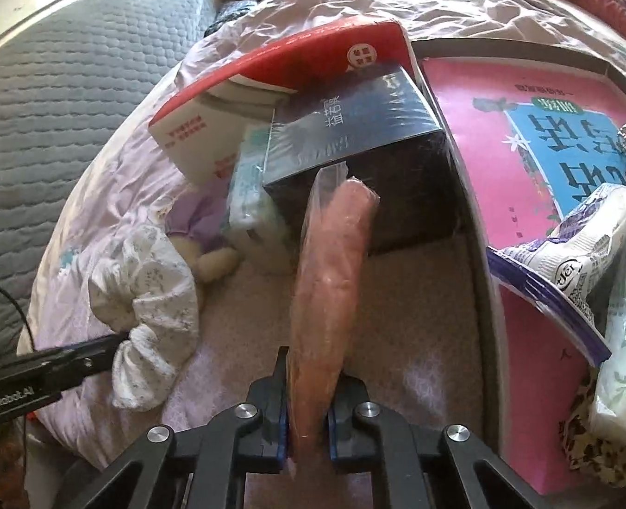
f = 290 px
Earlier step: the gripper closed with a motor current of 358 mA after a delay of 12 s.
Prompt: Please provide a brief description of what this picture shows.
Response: A black gripper holds a long, pinkish-orange item in clear plastic wrapping above a fabric-covered surface cluttered with boxes, packages and a patterned white scrunchie.

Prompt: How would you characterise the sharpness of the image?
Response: Somewhat soft and slightly blurred.

Prompt: what is distance of the dark box at pixel (x=353, y=148) to the camera
Round it.
Response: 10 centimetres

Prompt: Can you tell how far the spot at pixel (x=201, y=351) is from the camera? Round it.
Response: 14 centimetres

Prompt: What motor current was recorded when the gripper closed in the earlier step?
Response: The recorded motor current was 358 mA.

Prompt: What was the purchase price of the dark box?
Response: The photo cannot show its price.

